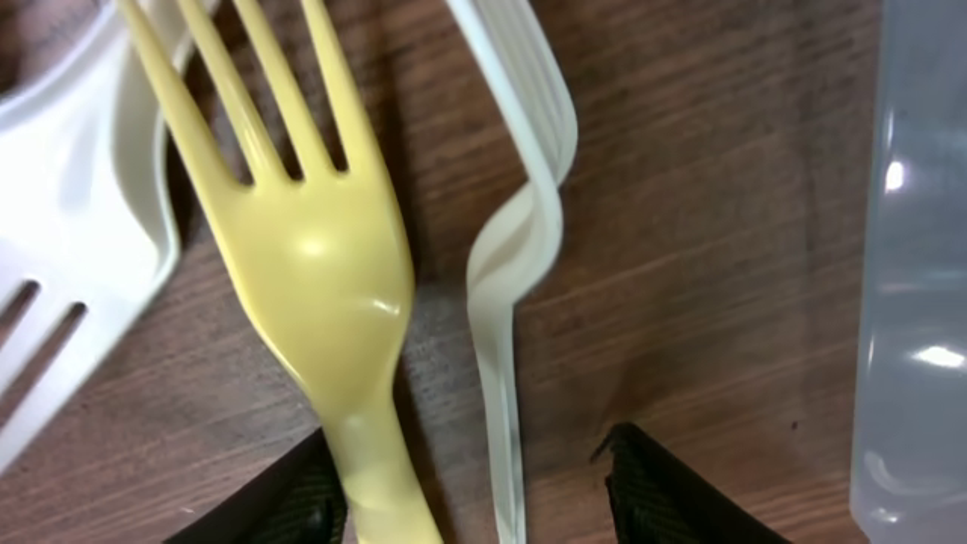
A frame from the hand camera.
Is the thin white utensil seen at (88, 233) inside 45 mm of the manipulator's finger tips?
No.
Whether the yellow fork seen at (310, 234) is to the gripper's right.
No.
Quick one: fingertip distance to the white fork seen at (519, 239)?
46 mm.
